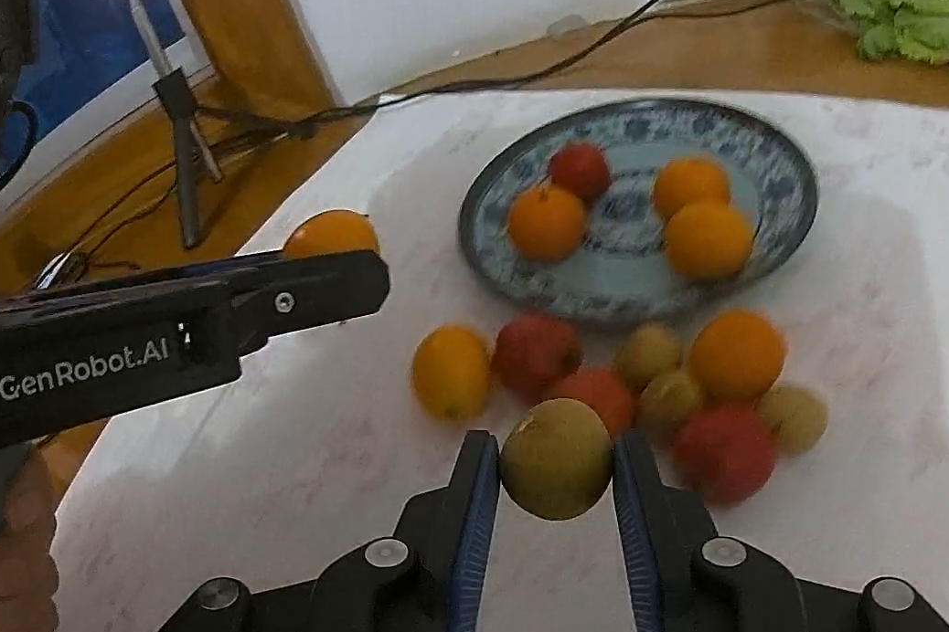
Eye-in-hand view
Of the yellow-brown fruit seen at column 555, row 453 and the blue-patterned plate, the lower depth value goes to the yellow-brown fruit.
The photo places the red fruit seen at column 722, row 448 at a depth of 16 cm.
